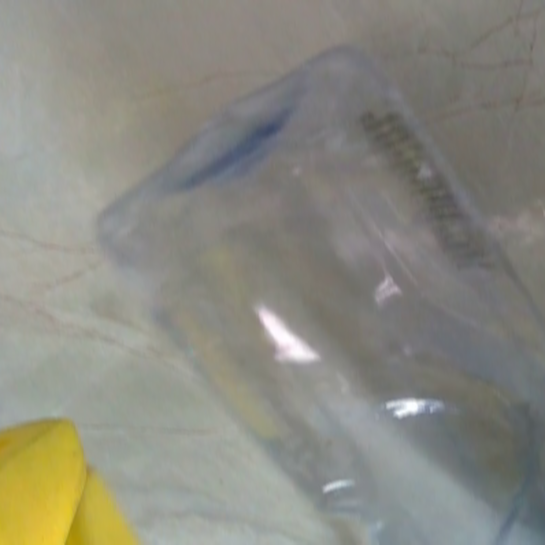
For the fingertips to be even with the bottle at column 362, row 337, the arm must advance 1.8 in.
